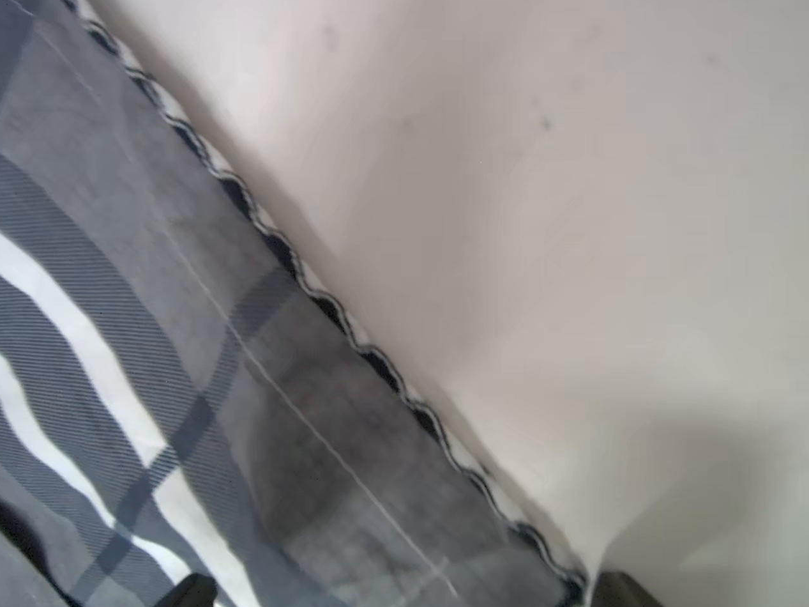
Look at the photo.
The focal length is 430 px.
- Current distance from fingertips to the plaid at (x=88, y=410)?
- Close to 4.0 inches.
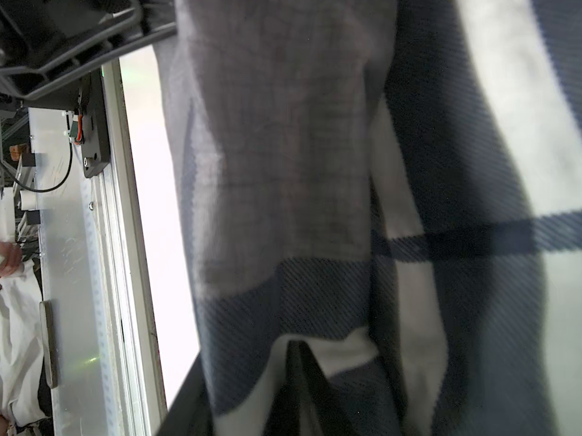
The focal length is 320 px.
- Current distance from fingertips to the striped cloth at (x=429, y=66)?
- Close to 3.7 inches.
